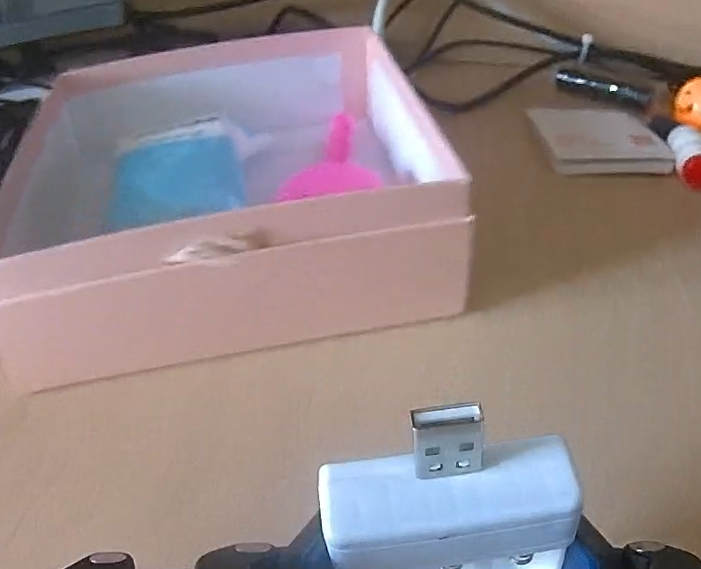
### Guess how far the spot at <457, 538> is from the lens. (in millimetres)
107

### camera to the spot at <425, 146> distance pls
(in millimetres)
286

### Is the spot at <398, 516> or the spot at <359, 47> the nearer one?
spot at <398, 516>

### At what distance from the camera does the spot at <66, 276> appear? (in millimetres)
234

### need distance the spot at <66, 276> to the spot at <234, 390>
(in millimetres)
81

